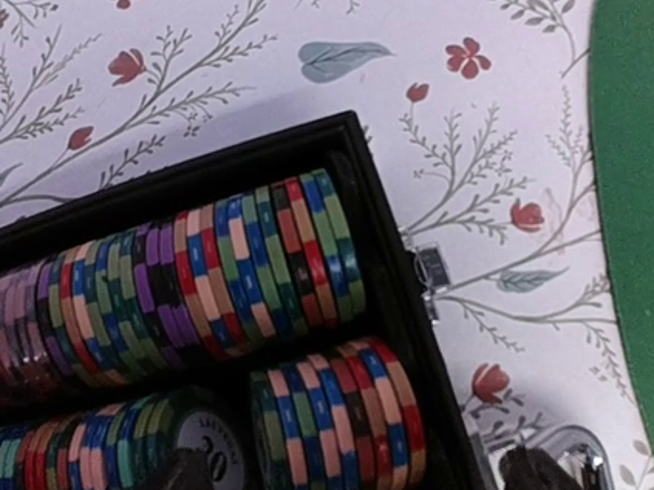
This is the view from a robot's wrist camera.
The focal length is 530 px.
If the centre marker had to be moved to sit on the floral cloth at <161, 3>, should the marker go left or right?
left

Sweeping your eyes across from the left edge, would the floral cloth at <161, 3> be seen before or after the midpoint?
before

